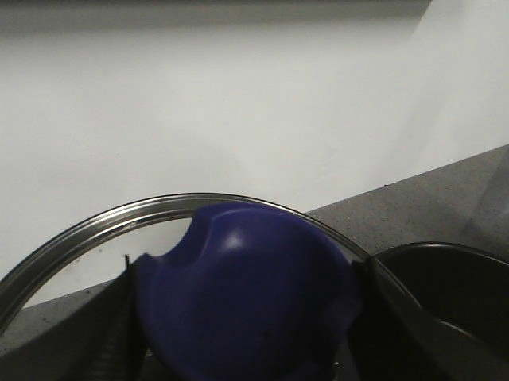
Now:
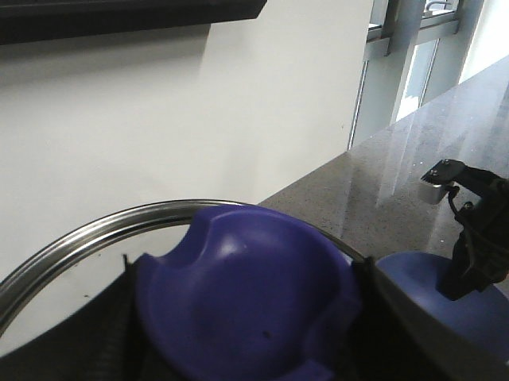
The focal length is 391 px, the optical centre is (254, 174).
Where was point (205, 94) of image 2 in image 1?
[411, 55]
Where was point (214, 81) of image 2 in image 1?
[423, 43]
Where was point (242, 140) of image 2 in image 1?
[426, 107]
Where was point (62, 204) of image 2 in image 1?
[280, 133]
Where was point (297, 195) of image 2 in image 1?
[459, 174]
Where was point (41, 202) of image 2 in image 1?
[268, 128]
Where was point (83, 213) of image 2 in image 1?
[290, 144]
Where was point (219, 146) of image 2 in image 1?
[405, 109]
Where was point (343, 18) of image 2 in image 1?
out of view
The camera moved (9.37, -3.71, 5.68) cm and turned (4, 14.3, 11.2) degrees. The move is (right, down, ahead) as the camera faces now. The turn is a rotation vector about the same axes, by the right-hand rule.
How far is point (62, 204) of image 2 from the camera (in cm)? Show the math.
Match in image 1: (280, 133)
Lens distortion: small
Without the rotation = (280, 133) rotated by (-4, -14.3, -11.2) degrees = (176, 165)
Parallax in x = 176 − 62 = 114 px
Pixels from centre = 176 − 254 = -78 px
Depth = (focal length × move right − pixels from centre × move ahead) ÷ parallax = (391 × 9.37 − (-78) × 5.68) ÷ 114 = (3663.67 − (-443.04)) ÷ 114 = 4106.71 ÷ 114 = 36.0 cm
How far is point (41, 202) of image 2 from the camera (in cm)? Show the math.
Match in image 1: (268, 128)
Lens distortion: small
Without the rotation = (268, 128) rotated by (-4, -14.3, -11.2) degrees = (163, 162)
Parallax in x = 163 − 41 = 122 px
Pixels from centre = 163 − 254 = -91 px
Depth = (focal length × move right − pixels from centre × move ahead) ÷ parallax = (391 × 9.37 − (-91) × 5.68) ÷ 122 = (3663.67 − (-516.88)) ÷ 122 = 4180.55 ÷ 122 = 34.3 cm
